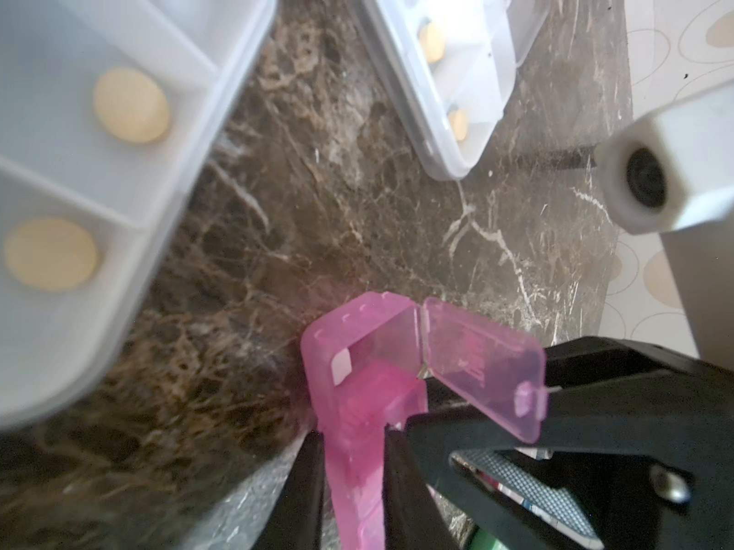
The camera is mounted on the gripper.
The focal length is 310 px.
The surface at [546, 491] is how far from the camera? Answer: about 0.117 meters
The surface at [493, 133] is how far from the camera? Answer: about 0.172 meters
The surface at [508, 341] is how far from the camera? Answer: about 0.086 meters
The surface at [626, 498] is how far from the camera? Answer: about 0.089 meters
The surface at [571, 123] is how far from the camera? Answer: about 0.270 meters
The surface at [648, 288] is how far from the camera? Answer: about 0.565 meters
